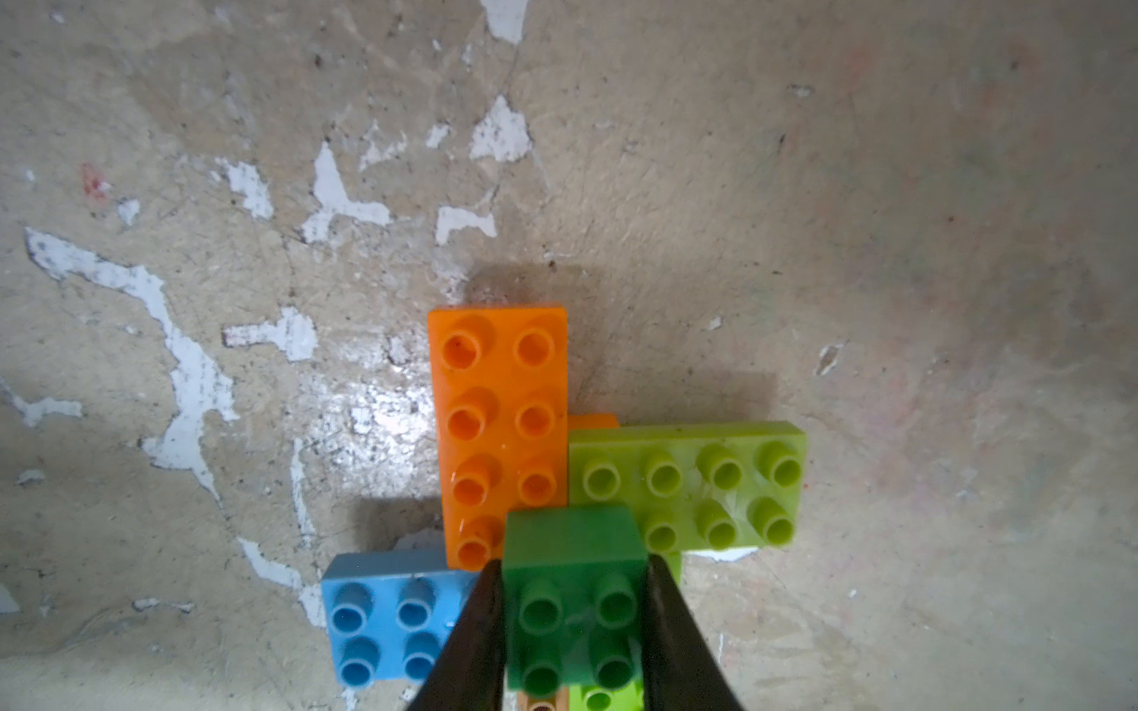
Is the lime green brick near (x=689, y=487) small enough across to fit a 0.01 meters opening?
No.
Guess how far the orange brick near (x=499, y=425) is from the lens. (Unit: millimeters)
96 millimeters.
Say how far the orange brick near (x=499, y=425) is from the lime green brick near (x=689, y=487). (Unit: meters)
0.052 meters.
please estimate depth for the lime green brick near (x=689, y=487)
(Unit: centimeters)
10.5 centimeters.
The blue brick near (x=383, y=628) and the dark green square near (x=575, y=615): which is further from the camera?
The blue brick.
